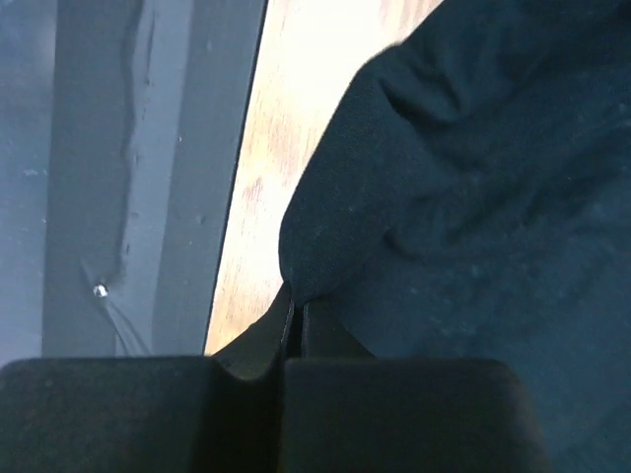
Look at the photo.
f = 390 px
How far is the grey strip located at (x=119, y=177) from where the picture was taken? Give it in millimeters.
236
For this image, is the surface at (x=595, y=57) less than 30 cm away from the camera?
yes
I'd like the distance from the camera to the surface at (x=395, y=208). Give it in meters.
0.193
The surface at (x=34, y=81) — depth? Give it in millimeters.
232
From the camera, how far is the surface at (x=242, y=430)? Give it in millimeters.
53
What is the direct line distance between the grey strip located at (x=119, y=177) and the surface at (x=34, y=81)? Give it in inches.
3.0
